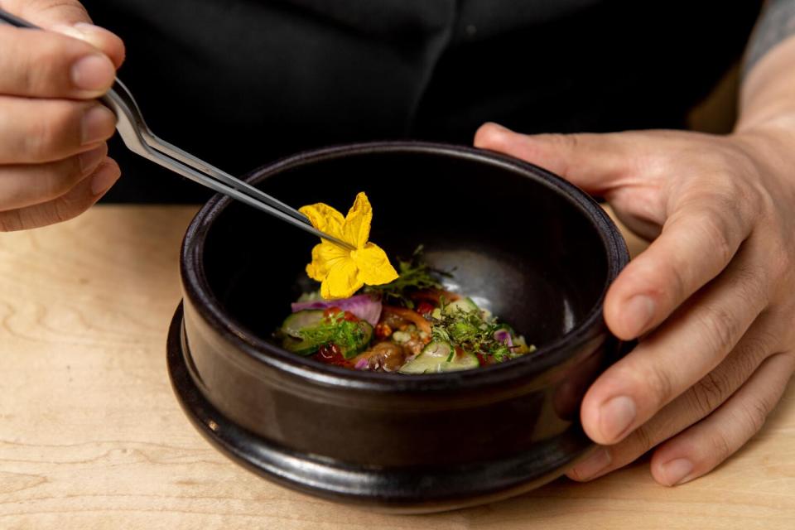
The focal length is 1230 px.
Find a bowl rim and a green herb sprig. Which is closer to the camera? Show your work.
Bowl rim: at (382, 379), depth ≈ 35.6 cm
Green herb sprig: at (409, 281), depth ≈ 48.0 cm
Compare the depths: 35.6 < 48.0
Closer to the camera: bowl rim
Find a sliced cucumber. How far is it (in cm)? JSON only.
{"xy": [440, 359], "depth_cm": 43.4}
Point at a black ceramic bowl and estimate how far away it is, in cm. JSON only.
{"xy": [400, 414], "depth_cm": 36.1}
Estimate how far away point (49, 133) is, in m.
0.382
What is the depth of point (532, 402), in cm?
37.2
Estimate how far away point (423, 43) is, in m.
0.564
